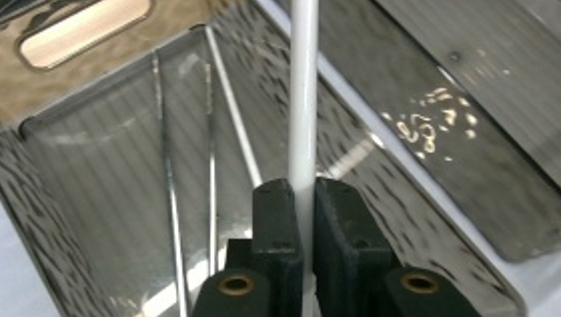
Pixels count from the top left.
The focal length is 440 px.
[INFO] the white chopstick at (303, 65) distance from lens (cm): 9
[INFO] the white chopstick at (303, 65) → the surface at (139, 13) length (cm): 23
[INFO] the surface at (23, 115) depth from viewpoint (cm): 28
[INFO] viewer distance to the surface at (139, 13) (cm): 28
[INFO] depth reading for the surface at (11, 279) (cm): 24
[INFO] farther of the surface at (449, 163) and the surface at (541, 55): surface at (541, 55)
